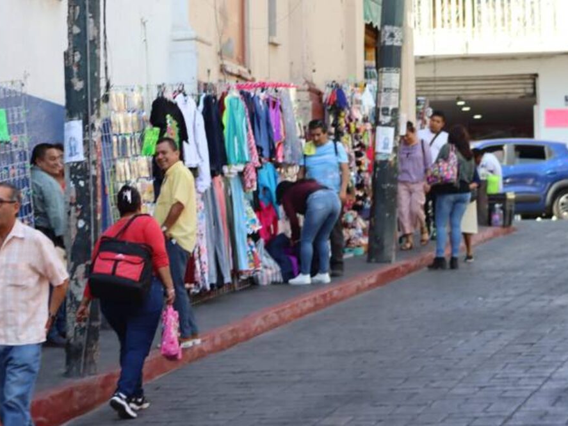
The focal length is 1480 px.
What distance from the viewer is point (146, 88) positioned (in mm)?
14665

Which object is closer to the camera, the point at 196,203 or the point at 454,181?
the point at 196,203

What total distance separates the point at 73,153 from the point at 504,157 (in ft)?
63.0

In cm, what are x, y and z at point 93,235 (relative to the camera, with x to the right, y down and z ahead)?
(-140, 16, 1084)

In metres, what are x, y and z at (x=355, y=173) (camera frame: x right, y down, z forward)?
(0.99, -0.54, 20.49)

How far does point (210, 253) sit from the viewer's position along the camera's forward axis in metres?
15.3

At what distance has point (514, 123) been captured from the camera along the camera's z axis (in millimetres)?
39525

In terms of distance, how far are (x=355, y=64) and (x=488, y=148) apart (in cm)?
629

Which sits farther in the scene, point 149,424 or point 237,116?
point 237,116

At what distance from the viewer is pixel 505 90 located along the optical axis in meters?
35.1

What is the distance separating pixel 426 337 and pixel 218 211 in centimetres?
363

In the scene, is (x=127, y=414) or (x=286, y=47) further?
(x=286, y=47)

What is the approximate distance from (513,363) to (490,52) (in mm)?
23944

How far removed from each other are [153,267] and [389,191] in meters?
9.54

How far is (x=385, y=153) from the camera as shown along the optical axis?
62.5 ft

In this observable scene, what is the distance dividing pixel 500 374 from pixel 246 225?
602cm

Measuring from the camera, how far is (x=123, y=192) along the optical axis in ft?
33.5

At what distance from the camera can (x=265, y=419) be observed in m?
9.54

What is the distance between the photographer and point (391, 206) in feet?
63.1

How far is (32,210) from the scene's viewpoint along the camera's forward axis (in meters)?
12.3

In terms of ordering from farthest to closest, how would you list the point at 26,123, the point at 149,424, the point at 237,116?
the point at 237,116, the point at 26,123, the point at 149,424

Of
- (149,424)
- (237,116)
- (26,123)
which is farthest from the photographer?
(237,116)

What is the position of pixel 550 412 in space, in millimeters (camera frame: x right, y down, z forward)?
(1644, 1233, 9107)
